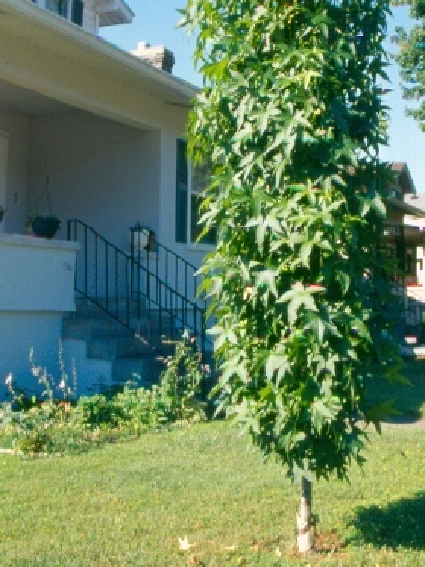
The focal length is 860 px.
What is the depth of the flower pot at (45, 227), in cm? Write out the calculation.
Edge pixels: (29, 226), (60, 226)
Real span ~ 38.6 cm
Span in the image = 60 - 29 = 31 px
Distance = focal length * real span / span in the image = 860 * 38.6 / 31 = 1070.8 cm
